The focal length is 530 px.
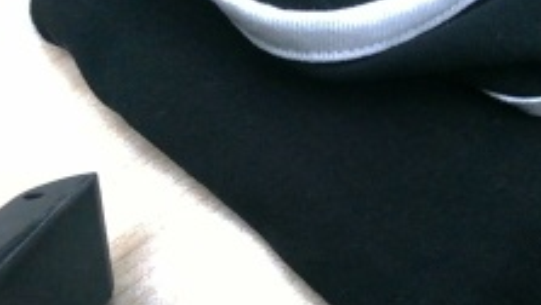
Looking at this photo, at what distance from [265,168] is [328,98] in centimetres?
2.0

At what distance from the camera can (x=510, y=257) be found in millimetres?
83

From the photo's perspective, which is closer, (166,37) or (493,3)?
(493,3)

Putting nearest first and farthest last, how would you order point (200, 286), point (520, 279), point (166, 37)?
point (520, 279) → point (200, 286) → point (166, 37)

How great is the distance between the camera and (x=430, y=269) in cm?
9.4

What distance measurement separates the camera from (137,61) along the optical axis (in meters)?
0.121

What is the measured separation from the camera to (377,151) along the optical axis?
10.0cm

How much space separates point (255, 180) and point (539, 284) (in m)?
0.055

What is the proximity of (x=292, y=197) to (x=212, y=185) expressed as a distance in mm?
17

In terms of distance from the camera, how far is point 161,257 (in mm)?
105

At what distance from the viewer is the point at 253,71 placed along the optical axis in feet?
0.384

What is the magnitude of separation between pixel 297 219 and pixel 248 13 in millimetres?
41

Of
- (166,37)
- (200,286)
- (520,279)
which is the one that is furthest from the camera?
(166,37)

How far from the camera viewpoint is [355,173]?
9.9 cm

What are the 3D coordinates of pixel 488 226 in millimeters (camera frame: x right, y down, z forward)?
(37, 13, 86)

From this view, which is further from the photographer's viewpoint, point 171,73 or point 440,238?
point 171,73

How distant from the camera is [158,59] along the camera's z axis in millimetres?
120

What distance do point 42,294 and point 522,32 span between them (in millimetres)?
90

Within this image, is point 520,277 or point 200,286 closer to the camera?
point 520,277

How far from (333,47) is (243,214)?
0.037 metres

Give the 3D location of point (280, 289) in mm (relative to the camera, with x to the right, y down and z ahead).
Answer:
(2, 26, 101)

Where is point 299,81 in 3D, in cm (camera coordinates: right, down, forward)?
(0.7, -1.5, 11.4)

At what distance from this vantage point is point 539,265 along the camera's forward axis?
0.082 metres
